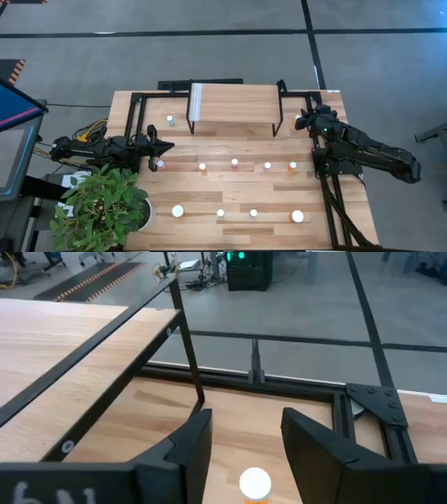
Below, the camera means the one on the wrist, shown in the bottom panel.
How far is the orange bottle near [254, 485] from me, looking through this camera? Around 18.8 centimetres.
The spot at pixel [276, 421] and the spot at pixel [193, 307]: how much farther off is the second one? Around 219.9 centimetres.
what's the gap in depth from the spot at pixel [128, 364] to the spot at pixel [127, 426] Around 14.2 centimetres.
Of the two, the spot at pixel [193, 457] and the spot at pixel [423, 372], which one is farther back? The spot at pixel [423, 372].
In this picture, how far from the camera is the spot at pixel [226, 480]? Around 24.9 centimetres.
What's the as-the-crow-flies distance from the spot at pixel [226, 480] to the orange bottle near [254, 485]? Around 6.9 centimetres.
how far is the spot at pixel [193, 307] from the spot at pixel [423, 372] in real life Around 208.1 centimetres.
